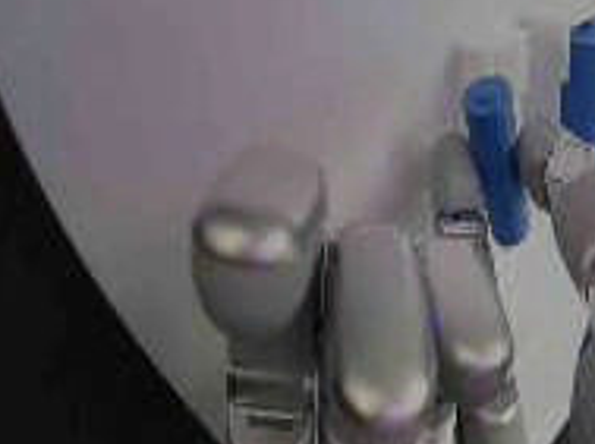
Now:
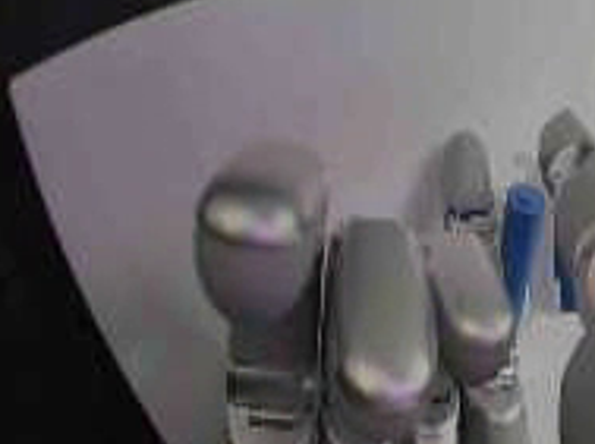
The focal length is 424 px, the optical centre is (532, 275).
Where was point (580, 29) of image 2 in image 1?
out of view
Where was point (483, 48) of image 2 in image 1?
out of view
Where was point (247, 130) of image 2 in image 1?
out of view
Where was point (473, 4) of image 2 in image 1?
out of view
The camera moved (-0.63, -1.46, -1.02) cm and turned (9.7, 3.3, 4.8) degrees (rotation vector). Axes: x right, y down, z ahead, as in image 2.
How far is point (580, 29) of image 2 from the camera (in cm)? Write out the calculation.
Match in image 1: out of view, so can't triangulate
Depth: about 18.7 cm
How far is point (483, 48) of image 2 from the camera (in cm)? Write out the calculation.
Match in image 1: out of view, so can't triangulate
Depth: about 13.9 cm
